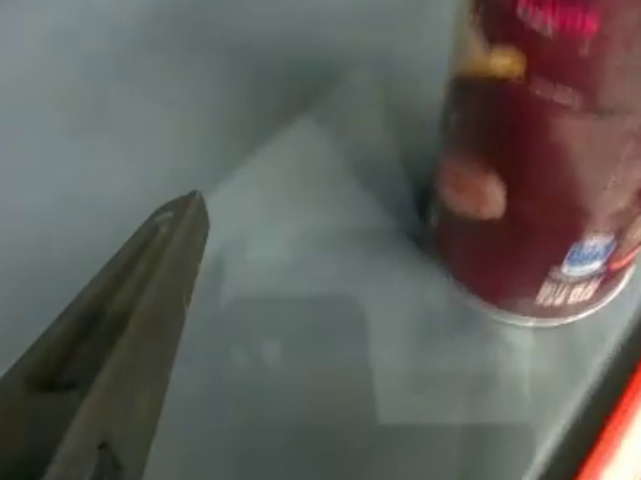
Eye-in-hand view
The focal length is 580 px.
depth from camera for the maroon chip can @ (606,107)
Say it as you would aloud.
One hundred one millimetres.

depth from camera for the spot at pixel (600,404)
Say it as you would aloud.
One hundred fifty millimetres.

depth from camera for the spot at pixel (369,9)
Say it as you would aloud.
Two hundred forty millimetres.

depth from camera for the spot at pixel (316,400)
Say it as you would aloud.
One hundred fifty-nine millimetres.

